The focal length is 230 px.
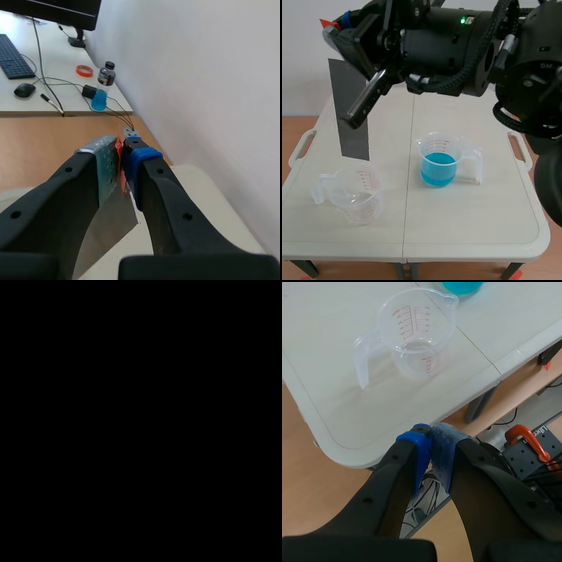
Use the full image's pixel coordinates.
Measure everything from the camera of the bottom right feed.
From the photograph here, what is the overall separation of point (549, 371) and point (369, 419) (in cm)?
49.8

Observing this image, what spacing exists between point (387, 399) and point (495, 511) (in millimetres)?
271

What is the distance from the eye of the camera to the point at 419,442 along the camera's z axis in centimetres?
11.1

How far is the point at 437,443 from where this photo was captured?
0.405 feet

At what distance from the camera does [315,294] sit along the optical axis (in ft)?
1.275

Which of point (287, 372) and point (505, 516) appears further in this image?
point (287, 372)

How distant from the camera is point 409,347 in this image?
0.349m

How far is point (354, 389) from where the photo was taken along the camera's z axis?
332 mm

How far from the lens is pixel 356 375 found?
0.340 meters

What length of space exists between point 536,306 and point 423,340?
0.189m

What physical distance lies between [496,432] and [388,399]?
107.0 centimetres

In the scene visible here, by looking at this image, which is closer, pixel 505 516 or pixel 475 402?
pixel 505 516

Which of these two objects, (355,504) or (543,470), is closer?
(355,504)

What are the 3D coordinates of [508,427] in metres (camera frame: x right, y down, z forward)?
(0.478, 0.031, 1.301)

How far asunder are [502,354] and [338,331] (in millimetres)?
257

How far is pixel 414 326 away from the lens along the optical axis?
32.8 centimetres

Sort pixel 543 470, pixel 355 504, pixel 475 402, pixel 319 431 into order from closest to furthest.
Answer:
pixel 355 504 < pixel 319 431 < pixel 475 402 < pixel 543 470

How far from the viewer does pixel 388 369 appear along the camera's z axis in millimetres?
345

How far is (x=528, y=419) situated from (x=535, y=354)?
1.071 metres

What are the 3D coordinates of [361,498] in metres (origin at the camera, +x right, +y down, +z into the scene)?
(-0.019, 0.023, 0.069)

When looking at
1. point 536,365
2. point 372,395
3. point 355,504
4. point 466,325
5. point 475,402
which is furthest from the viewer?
point 536,365

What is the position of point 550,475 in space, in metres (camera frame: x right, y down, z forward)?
(0.241, 0.102, 0.440)

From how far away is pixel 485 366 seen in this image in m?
0.342
